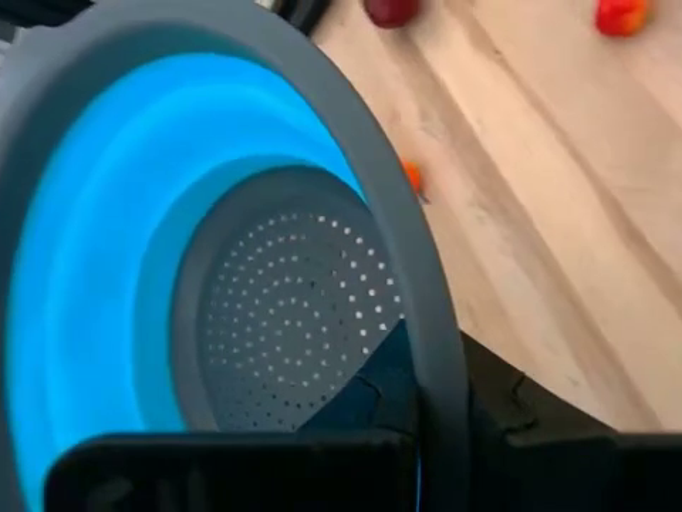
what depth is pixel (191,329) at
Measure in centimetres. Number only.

20

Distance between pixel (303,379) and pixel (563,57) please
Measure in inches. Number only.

10

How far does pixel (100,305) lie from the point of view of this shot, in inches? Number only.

8

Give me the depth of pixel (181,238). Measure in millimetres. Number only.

194

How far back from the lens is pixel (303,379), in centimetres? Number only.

17

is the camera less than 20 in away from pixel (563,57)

Yes.

